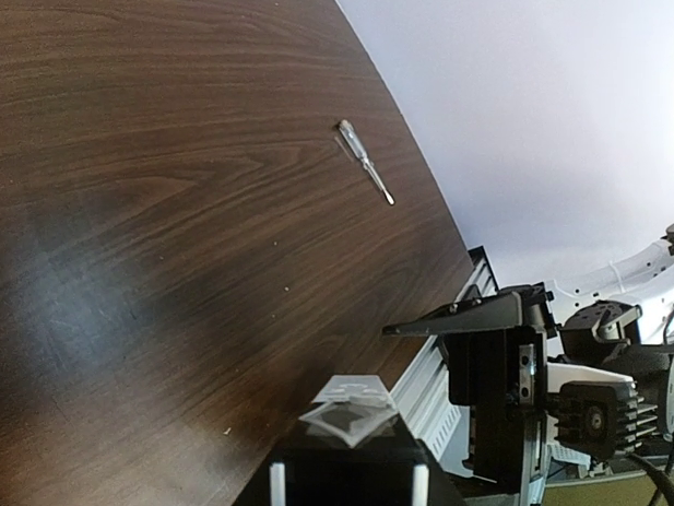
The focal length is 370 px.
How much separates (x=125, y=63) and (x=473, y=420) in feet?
1.311

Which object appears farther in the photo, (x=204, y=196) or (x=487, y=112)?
(x=487, y=112)

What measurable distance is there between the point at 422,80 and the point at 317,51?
251mm

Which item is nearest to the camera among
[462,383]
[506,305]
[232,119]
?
[506,305]

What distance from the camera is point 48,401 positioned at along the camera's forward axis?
0.514 feet

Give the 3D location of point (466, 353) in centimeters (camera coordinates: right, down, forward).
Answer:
(8.6, 6.7, 22.8)

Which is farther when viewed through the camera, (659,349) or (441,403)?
(441,403)

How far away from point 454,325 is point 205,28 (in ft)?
1.292

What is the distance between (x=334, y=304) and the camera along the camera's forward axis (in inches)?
14.19

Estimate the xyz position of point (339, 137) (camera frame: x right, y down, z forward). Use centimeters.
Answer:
(0.2, -15.2, 46.7)

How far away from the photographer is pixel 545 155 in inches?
22.92

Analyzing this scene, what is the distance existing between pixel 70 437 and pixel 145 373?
6.7 cm

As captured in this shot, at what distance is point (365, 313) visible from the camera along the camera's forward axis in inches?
15.39

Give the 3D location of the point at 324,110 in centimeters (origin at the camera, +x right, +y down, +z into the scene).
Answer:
(-1.6, -18.8, 46.3)

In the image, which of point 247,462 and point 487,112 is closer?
point 247,462

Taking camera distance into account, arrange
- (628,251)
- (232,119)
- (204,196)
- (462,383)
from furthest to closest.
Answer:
(628,251)
(232,119)
(204,196)
(462,383)

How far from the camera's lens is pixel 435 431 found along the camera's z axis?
0.415 metres

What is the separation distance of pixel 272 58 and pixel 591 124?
0.537 m

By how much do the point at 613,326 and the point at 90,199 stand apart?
1.379ft

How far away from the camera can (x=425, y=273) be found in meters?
0.518

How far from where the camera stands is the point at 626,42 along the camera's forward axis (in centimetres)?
42.7

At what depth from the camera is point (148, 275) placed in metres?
0.232

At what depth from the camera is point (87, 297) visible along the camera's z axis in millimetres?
196
